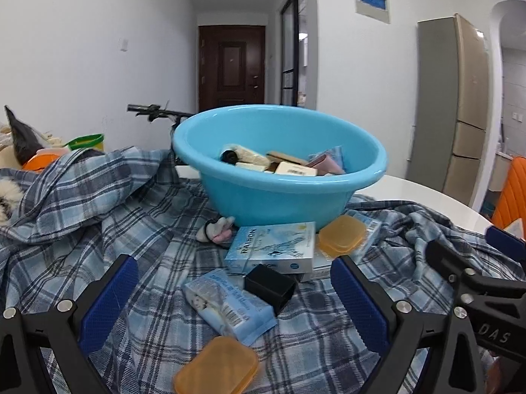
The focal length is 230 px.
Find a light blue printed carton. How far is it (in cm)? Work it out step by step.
Position in the image: (273, 250)
Edge pixels: (229, 249), (315, 247)
Span in pixels = sqrt((315 - 229)**2 + (249 - 247)**2) = 86 px
Actual span ~ 8.7 cm
Distance = focal length * actual span / span in pixels = 230 * 8.7 / 86 = 23.3 cm
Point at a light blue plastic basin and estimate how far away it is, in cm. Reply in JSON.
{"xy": [280, 199], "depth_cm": 23.2}
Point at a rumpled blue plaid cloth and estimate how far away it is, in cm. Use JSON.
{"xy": [83, 221], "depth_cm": 19.9}
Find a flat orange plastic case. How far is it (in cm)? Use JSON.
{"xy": [217, 374], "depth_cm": 11.8}
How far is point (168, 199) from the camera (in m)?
0.36
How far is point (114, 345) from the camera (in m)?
0.13
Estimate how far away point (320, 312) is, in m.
0.18
